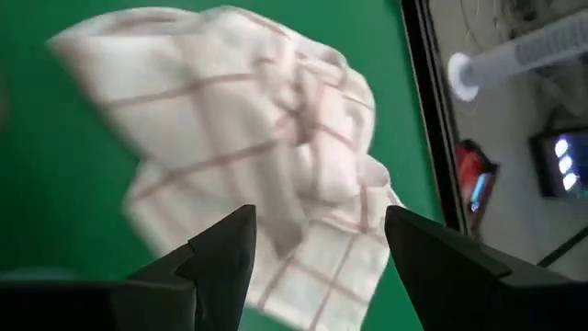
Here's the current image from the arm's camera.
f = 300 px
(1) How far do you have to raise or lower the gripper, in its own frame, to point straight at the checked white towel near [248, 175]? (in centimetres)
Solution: down: 2.5 cm
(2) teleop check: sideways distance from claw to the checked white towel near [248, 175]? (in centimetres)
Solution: left: 4.7 cm
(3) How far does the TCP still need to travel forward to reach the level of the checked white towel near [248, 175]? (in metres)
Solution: roughly 0.103 m
